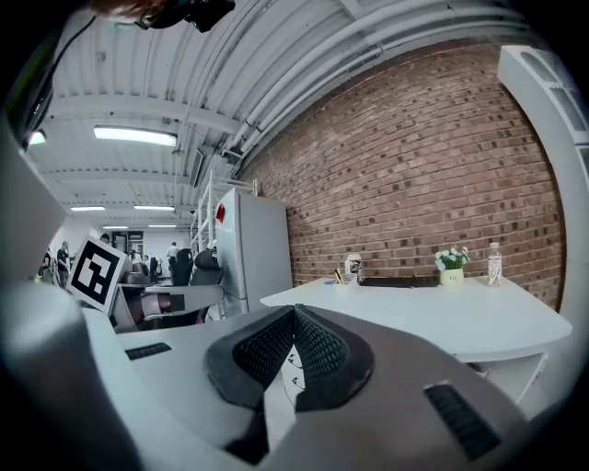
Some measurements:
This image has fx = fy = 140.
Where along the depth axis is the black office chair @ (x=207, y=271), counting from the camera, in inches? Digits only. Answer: 40.2
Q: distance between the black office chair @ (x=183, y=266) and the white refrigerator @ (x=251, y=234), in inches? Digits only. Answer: 39.6
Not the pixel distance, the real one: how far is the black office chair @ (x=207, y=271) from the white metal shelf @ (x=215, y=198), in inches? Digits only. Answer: 33.9
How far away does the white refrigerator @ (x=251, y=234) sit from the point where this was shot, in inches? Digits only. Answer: 41.2
